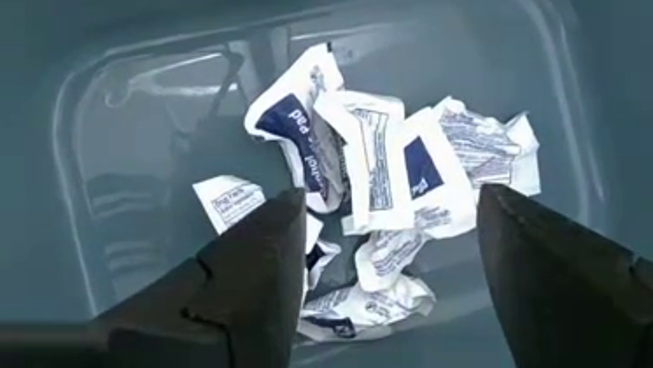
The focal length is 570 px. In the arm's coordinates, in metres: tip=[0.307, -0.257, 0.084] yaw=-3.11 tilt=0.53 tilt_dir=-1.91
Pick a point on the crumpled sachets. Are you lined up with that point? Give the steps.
Crumpled sachets: at (375, 169)
Where the gripper would land: (322, 200)
Error right in the image ≈ 0.016 m
Error up in the image ≈ 0.009 m
Image right, in the arm's axes = (cos(yaw), sin(yaw)) = (cos(-3.11), sin(-3.11)) = (-1.000, -0.032)
Image up, in the arm's axes = (-sin(yaw), cos(yaw)) = (0.032, -1.000)
Move = error right × image right + error up × image up = 0.016 × (-1.000, -0.032) + 0.009 × (0.032, -1.000) = (-0.016, -0.010) m
Target = tip + move = (0.307, -0.257) + (-0.016, -0.010) = (0.291, -0.267) m
Length of the move = √((-0.016)² + (-0.010)²) = 0.019 m
Lined up (within 0.02 m)? 0.019 < 0.02, so yes
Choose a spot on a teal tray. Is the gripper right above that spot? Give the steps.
Teal tray: at (615, 53)
Where the gripper would land: (322, 200)
Error right in the image ≈ 0.093 m
Error up in the image ≈ 0.047 m
Image right, in the arm's axes = (cos(yaw), sin(yaw)) = (cos(-3.11), sin(-3.11)) = (-1.000, -0.032)
Image up, in the arm's axes = (-sin(yaw), cos(yaw)) = (0.032, -1.000)
Move = error right × image right + error up × image up = 0.093 × (-1.000, -0.032) + 0.047 × (0.032, -1.000) = (-0.091, -0.050) m
Target = tip + move = (0.307, -0.257) + (-0.091, -0.050) = (0.216, -0.307) m
Length of the move = √((-0.091)² + (-0.050)²) = 0.104 m
Lined up (within 0.02 m)? 0.104 ≥ 0.02, so no
